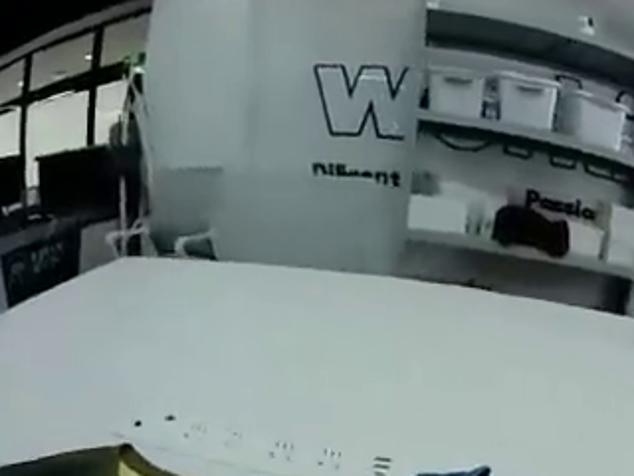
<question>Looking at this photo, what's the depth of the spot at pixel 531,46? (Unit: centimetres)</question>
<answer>~191 centimetres</answer>
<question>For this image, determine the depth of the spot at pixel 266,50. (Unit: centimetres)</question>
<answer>~245 centimetres</answer>
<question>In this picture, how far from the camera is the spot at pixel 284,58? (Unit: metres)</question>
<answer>~2.45 metres</answer>
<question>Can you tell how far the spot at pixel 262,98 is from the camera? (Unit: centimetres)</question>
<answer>~251 centimetres</answer>
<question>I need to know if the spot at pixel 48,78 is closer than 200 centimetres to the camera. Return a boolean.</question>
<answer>false</answer>
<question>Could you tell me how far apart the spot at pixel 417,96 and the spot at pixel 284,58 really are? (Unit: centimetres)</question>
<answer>~106 centimetres</answer>
